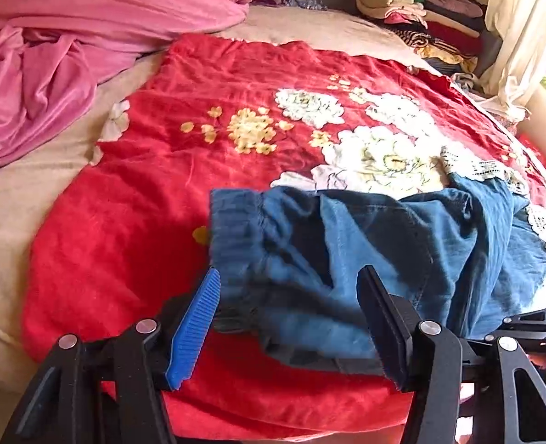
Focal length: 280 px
1. What's the depth to the spot at pixel (55, 255)?
about 18.6cm
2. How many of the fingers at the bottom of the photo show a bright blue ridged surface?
One finger shows a bright blue ridged surface.
3. Does the gap between the lens and the red flowered blanket at (177, 195) exceed 30cm? Reply YES or NO.
NO
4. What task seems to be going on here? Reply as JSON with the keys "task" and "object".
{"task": "handling or folding clothing on a bed", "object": "blue denim garment"}
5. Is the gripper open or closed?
It is open.
